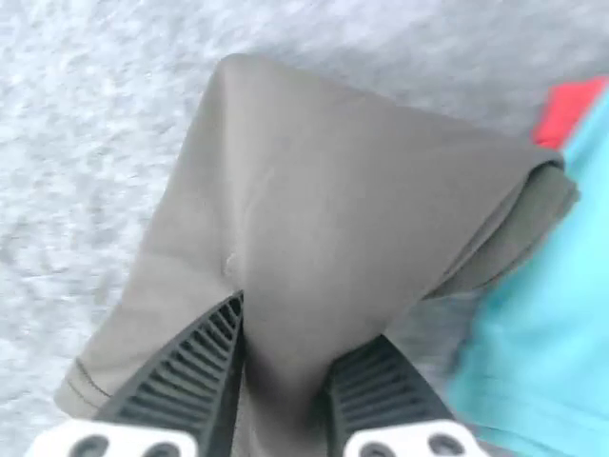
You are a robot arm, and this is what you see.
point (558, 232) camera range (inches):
7
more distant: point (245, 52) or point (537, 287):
point (245, 52)
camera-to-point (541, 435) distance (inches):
7
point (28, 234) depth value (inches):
8
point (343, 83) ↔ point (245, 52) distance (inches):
2
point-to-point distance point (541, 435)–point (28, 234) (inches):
10
